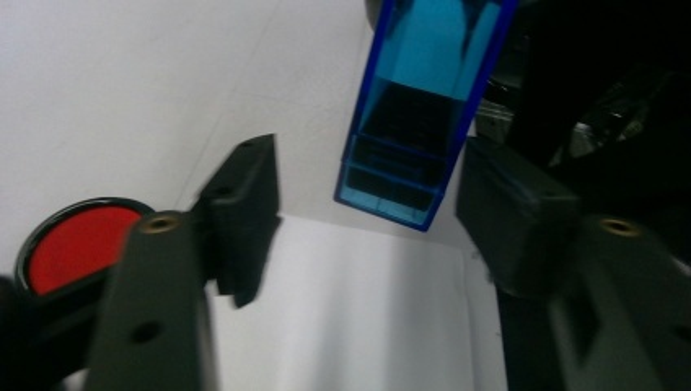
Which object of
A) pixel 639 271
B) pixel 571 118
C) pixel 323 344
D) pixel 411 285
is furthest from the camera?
pixel 571 118

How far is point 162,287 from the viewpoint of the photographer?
0.060 meters

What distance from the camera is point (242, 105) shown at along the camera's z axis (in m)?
0.273

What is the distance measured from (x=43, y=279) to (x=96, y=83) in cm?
16.3

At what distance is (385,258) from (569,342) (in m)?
0.146

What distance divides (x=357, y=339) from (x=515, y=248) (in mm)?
125

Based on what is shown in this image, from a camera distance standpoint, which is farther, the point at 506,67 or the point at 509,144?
the point at 506,67

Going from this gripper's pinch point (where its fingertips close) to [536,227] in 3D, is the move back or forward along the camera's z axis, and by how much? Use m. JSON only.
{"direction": "back", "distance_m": 0.031}

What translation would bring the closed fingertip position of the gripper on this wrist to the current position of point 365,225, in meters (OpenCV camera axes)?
(0.008, 0.024, 0.119)

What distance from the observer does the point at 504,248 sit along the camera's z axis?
8.6 cm

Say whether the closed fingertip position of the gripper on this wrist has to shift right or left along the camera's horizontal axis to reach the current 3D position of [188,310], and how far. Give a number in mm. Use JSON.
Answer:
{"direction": "left", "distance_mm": 30}

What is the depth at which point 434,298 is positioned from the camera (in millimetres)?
203

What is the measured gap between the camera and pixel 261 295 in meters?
0.191

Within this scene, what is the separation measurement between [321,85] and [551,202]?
0.829 ft

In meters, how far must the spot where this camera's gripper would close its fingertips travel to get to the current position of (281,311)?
0.111

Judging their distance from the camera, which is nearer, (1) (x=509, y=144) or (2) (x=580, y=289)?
(2) (x=580, y=289)

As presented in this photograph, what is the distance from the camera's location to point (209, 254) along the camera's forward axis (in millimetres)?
81

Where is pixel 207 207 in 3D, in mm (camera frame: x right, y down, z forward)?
(-31, 3, 79)

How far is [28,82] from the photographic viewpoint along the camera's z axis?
0.256 m

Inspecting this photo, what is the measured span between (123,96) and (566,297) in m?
0.298

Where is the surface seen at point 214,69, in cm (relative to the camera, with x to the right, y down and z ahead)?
(-10.9, -10.5, 29.2)

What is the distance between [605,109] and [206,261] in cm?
99.7

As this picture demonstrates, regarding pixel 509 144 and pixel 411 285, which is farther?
pixel 509 144

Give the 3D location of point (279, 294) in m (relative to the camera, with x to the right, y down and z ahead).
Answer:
(-0.036, 0.054, 0.193)

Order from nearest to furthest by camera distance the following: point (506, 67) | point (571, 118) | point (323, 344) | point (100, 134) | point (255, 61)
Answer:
point (323, 344) → point (100, 134) → point (255, 61) → point (571, 118) → point (506, 67)

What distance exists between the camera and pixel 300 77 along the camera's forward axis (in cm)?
30.1

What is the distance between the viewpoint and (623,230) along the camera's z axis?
0.075 metres
